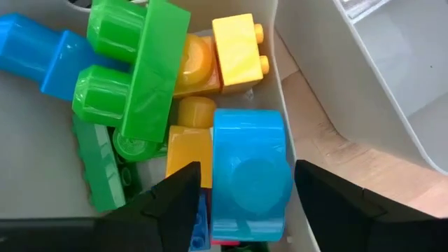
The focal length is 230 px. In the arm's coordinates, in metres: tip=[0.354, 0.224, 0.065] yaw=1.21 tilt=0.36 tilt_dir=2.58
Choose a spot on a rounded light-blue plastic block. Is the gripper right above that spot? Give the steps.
Rounded light-blue plastic block: pixel (249, 157)
Going straight down, the gripper lands at: (246, 168)
Offset right in the image ≈ -0.001 m
Offset up in the image ≈ 0.006 m
Image right, in the arm's axes = (cos(yaw), sin(yaw)) = (cos(1.21), sin(1.21)) = (0.353, 0.936)
Image up, in the arm's axes = (-sin(yaw), cos(yaw)) = (-0.936, 0.353)
Move = offset right × image right + offset up × image up = -0.001 × (0.353, 0.936) + 0.006 × (-0.936, 0.353) = (-0.006, 0.001) m
Goal = tip + move = (0.354, 0.224) + (-0.006, 0.001) = (0.348, 0.225) m
Distance to move = √((-0.006)² + 0.001²) = 0.006 m
Lined up (within 0.02 m)? 0.006 < 0.02, so yes
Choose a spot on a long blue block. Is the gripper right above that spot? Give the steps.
Long blue block: pixel (35, 52)
Going straight down, the gripper lands at: (246, 168)
Offset right in the image ≈ -0.096 m
Offset up in the image ≈ 0.053 m
Image right, in the arm's axes = (cos(yaw), sin(yaw)) = (cos(1.21), sin(1.21)) = (0.353, 0.936)
Image up, in the arm's axes = (-sin(yaw), cos(yaw)) = (-0.936, 0.353)
Move = offset right × image right + offset up × image up = -0.096 × (0.353, 0.936) + 0.053 × (-0.936, 0.353) = (-0.083, -0.071) m
Goal = tip + move = (0.354, 0.224) + (-0.083, -0.071) = (0.271, 0.153) m
Distance to move = √((-0.083)² + (-0.071)²) = 0.109 m
Lined up (within 0.02 m)? 0.109 ≥ 0.02, so no
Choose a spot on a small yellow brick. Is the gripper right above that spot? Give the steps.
Small yellow brick: pixel (236, 48)
Going straight down, the gripper lands at: (246, 168)
Offset right in the image ≈ -0.005 m
Offset up in the image ≈ 0.057 m
Image right, in the arm's axes = (cos(yaw), sin(yaw)) = (cos(1.21), sin(1.21)) = (0.353, 0.936)
Image up, in the arm's axes = (-sin(yaw), cos(yaw)) = (-0.936, 0.353)
Move = offset right × image right + offset up × image up = -0.005 × (0.353, 0.936) + 0.057 × (-0.936, 0.353) = (-0.055, 0.015) m
Goal = tip + move = (0.354, 0.224) + (-0.055, 0.015) = (0.299, 0.239) m
Distance to move = √((-0.055)² + 0.015²) = 0.057 m
Lined up (within 0.02 m)? 0.057 ≥ 0.02, so no
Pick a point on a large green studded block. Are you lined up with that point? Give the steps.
Large green studded block: pixel (140, 70)
Going straight down, the gripper lands at: (246, 168)
Offset right in the image ≈ -0.049 m
Offset up in the image ≈ 0.044 m
Image right, in the arm's axes = (cos(yaw), sin(yaw)) = (cos(1.21), sin(1.21)) = (0.353, 0.936)
Image up, in the arm's axes = (-sin(yaw), cos(yaw)) = (-0.936, 0.353)
Move = offset right × image right + offset up × image up = -0.049 × (0.353, 0.936) + 0.044 × (-0.936, 0.353) = (-0.058, -0.030) m
Goal = tip + move = (0.354, 0.224) + (-0.058, -0.030) = (0.296, 0.194) m
Distance to move = √((-0.058)² + (-0.030)²) = 0.065 m
Lined up (within 0.02 m)? 0.065 ≥ 0.02, so no
